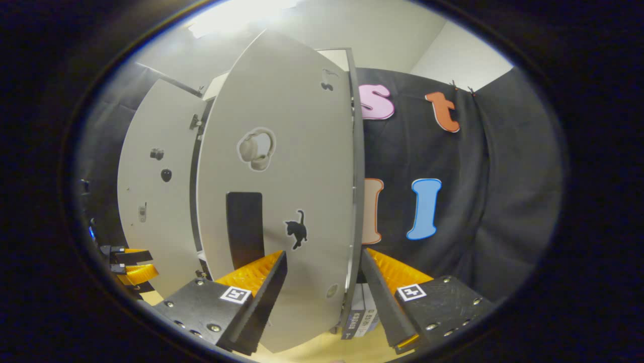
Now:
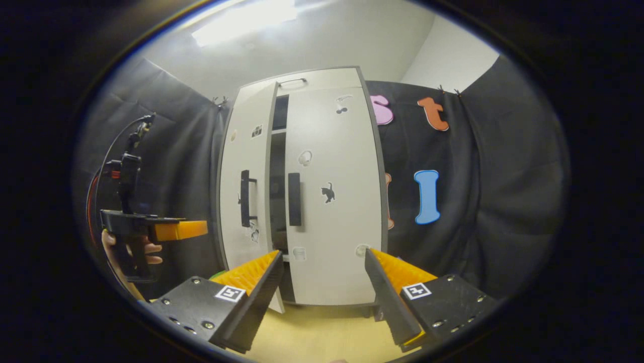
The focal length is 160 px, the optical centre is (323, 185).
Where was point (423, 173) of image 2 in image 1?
[424, 182]
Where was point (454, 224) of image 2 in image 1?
[450, 241]
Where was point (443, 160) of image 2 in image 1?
[448, 167]
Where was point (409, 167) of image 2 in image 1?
[407, 172]
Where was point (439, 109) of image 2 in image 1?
[451, 106]
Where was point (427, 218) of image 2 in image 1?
[420, 233]
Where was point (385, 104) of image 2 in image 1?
[386, 95]
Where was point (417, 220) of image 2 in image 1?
[409, 234]
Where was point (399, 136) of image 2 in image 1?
[399, 134]
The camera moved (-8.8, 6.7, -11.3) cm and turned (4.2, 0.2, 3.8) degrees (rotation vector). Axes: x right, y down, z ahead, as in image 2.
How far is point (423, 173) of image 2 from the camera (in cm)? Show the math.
Same point in image 1: (424, 182)
Lens distortion: too large to triangulate
Depth: about 71.2 cm
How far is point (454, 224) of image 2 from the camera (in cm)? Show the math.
Same point in image 1: (450, 241)
Lens distortion: too large to triangulate
Depth: about 66.9 cm
